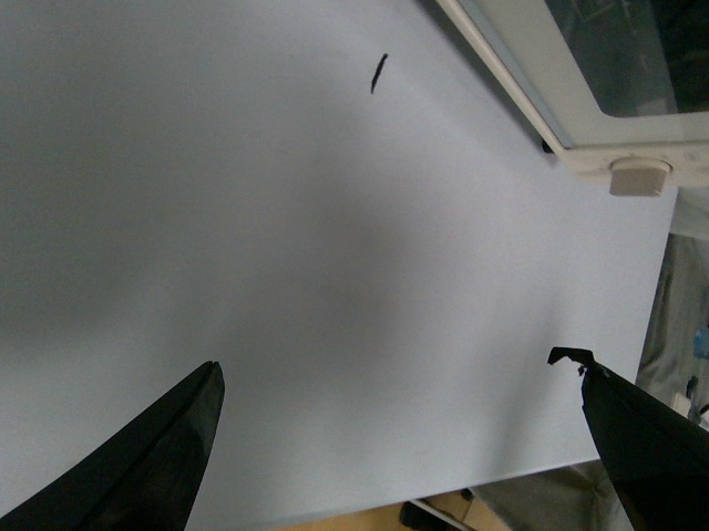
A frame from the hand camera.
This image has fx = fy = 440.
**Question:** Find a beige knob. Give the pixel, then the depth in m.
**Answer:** column 639, row 175, 0.28m

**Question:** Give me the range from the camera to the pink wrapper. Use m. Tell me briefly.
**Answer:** I can't see the pink wrapper here.

